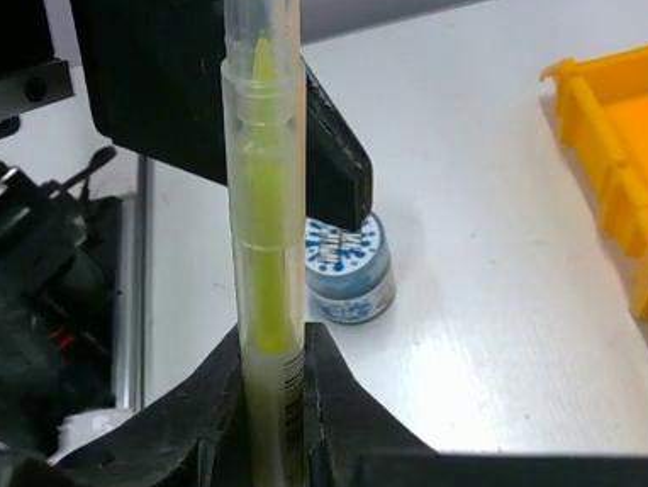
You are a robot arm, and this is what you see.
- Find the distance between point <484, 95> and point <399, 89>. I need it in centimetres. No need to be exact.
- about 8 centimetres
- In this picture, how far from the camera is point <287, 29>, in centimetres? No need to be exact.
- about 7 centimetres
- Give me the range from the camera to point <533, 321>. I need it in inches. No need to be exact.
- about 19 inches
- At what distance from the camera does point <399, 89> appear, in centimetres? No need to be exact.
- about 62 centimetres
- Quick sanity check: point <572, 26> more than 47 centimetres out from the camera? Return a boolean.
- true
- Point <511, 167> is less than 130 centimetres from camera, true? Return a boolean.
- true
